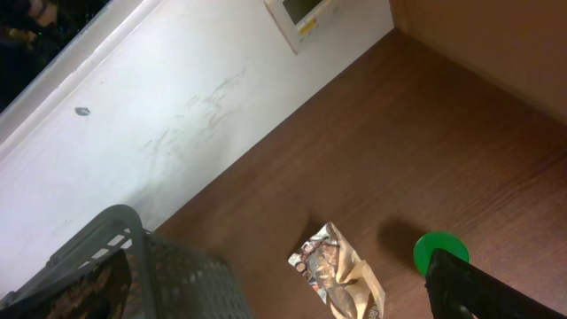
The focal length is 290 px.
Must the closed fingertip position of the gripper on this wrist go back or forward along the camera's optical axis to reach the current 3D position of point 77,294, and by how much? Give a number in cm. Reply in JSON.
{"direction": "back", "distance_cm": 2.5}

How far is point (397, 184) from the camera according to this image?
518 millimetres

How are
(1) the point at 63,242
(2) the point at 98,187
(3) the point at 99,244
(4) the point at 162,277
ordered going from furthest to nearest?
(1) the point at 63,242 > (2) the point at 98,187 > (3) the point at 99,244 > (4) the point at 162,277

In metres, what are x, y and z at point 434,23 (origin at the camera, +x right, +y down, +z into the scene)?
(0.295, -0.259, 0.547)

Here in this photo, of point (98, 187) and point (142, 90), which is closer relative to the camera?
point (142, 90)

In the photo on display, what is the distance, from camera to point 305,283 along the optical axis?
0.521m

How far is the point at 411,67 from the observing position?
1.971ft

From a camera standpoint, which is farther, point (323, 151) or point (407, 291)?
point (323, 151)

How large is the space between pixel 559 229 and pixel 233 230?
1.808 feet

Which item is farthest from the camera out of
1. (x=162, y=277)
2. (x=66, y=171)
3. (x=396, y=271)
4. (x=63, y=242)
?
(x=63, y=242)

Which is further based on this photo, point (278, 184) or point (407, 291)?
point (278, 184)

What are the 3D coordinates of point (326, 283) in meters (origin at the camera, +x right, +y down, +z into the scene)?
(0.076, 0.210, 0.480)

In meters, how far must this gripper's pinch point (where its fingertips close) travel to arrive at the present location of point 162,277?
0.328

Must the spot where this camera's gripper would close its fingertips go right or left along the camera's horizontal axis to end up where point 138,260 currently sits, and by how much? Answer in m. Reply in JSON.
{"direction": "left", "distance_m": 0.172}

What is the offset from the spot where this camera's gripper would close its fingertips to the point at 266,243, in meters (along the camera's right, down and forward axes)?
(-0.030, 0.139, 0.494)

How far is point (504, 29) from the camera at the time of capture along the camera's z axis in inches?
16.80

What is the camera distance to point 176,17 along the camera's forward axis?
0.434m

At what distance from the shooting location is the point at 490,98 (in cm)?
50.5

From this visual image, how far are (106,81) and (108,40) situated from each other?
6.6 cm

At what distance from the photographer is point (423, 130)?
1.761 ft

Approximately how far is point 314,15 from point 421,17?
22.3cm

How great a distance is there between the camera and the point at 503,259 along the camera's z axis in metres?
0.409

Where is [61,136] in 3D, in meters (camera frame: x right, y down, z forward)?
(-0.365, -0.036, 0.474)

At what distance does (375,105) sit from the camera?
1.984 ft

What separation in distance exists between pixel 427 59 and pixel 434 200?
0.301 meters

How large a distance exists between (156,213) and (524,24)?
2.584 ft

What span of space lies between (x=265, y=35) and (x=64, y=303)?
526 millimetres
